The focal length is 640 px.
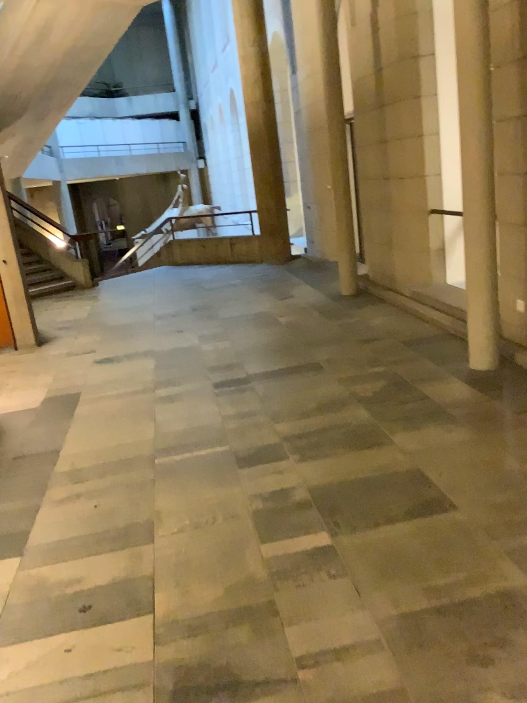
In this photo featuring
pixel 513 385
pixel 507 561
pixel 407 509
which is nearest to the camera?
pixel 507 561

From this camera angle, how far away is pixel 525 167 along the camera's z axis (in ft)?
15.0

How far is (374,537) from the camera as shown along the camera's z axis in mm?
2763

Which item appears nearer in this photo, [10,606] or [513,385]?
[10,606]

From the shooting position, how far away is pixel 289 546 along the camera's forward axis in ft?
9.12

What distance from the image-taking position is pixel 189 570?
270 centimetres

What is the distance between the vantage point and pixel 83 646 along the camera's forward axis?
233 cm

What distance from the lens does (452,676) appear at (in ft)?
6.52

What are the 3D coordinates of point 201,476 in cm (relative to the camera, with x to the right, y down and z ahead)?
(-34, 68, 356)

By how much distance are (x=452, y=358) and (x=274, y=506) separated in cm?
243

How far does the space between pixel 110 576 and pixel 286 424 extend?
1.67m

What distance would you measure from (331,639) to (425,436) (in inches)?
67.0

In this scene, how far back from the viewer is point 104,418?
15.2 feet

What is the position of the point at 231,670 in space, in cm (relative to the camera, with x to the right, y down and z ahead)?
(-10, 104, 213)

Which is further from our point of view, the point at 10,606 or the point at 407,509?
the point at 407,509

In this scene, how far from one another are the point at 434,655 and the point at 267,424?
220 cm

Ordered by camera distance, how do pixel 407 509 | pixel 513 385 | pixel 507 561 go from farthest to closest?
pixel 513 385 → pixel 407 509 → pixel 507 561

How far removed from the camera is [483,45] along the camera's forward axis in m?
4.02

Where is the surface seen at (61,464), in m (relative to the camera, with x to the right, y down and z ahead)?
(-1.22, 0.68, 3.95)

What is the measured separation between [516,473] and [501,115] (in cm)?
263

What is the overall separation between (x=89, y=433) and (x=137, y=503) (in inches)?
46.8

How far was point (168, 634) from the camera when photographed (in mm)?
2337
